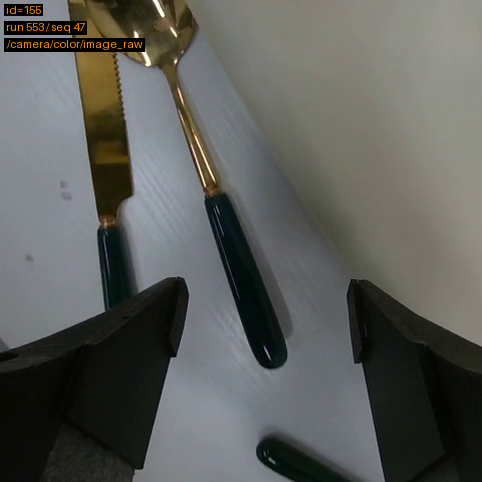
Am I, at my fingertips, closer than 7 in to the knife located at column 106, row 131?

Yes.

